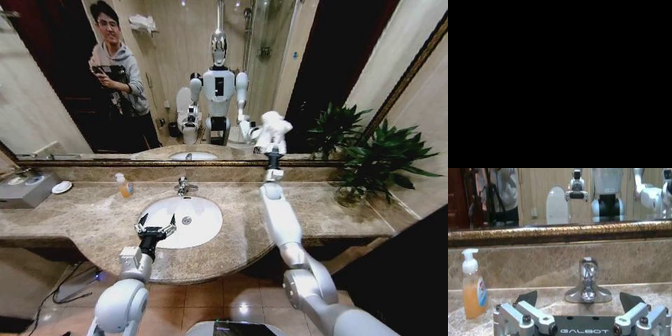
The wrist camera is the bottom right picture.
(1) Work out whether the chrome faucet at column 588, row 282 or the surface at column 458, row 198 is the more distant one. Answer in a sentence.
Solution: The surface at column 458, row 198 sits farther back.
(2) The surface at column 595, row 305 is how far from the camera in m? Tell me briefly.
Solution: 0.526 m from the camera.
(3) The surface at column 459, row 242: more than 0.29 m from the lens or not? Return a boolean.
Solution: True
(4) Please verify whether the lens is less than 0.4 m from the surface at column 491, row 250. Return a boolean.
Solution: False
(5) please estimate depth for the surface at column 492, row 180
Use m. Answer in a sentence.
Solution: The camera is 1.476 m from the surface at column 492, row 180.
